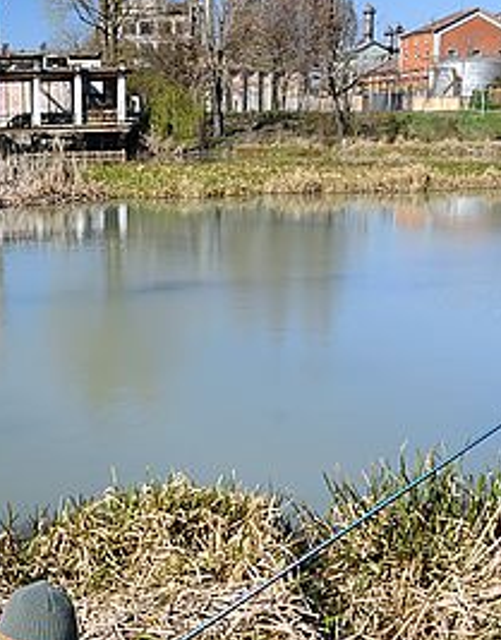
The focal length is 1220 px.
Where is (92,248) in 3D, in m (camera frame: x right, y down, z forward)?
(-1.80, -0.82, 13.90)

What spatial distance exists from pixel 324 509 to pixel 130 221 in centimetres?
1246

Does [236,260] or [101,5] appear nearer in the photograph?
[236,260]

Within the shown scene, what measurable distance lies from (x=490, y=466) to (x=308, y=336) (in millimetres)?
3315

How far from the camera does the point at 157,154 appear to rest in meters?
27.2

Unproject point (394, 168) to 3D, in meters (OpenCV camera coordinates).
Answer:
(2.70, -2.84, 23.76)

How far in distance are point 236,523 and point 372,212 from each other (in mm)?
14450

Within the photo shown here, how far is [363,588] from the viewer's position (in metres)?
3.86

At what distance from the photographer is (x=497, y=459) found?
212 inches

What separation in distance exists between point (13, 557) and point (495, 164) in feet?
72.2

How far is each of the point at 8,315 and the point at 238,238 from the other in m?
5.68

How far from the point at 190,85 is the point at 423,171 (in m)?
12.0

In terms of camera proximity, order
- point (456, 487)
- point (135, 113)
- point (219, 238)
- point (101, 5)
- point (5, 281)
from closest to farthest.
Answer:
point (456, 487), point (5, 281), point (219, 238), point (135, 113), point (101, 5)

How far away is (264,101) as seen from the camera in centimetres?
4696

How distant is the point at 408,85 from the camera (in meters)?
51.7

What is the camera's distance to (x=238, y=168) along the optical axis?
79.3 ft

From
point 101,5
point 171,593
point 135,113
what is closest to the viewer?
point 171,593

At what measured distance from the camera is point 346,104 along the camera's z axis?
123 feet

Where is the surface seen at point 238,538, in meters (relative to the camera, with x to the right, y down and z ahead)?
(-0.04, 0.72, 4.01)

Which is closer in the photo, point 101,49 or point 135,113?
point 135,113

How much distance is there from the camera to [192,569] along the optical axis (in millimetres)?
3850

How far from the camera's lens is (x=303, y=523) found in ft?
14.3

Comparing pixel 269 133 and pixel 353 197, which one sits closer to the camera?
pixel 353 197
